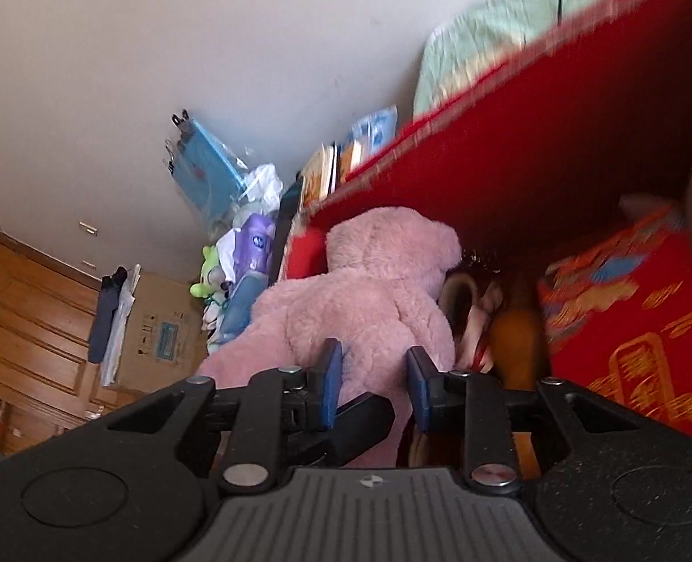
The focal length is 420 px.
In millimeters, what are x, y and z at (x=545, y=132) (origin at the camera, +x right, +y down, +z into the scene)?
(85, -63, 158)

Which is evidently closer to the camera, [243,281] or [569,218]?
[569,218]

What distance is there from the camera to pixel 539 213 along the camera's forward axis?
8.03 inches

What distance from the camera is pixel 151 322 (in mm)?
1120

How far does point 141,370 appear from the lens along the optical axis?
42.05 inches

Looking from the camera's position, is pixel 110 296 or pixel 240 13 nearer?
pixel 240 13

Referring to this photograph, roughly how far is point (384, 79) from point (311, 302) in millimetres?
567

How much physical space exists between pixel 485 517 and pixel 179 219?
4.335ft

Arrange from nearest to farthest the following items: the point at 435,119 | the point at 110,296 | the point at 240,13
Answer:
the point at 435,119
the point at 240,13
the point at 110,296

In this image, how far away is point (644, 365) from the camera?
0.133 metres

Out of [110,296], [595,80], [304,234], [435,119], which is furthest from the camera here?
[110,296]

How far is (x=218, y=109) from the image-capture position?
763 mm

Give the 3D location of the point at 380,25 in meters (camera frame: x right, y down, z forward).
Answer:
(0.045, -0.371, 0.533)

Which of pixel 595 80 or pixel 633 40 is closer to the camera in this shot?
pixel 633 40

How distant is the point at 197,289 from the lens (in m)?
1.034

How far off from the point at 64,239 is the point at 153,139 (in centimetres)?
119.8

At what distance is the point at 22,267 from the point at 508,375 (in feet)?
8.586

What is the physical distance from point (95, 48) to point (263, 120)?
1.288 ft

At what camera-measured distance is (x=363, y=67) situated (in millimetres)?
615

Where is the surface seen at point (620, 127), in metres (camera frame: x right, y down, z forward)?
(0.115, -0.063, 0.141)

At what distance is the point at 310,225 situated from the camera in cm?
26.7

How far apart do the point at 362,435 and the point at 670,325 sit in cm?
12.5

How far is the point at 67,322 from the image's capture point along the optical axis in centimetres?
201.3
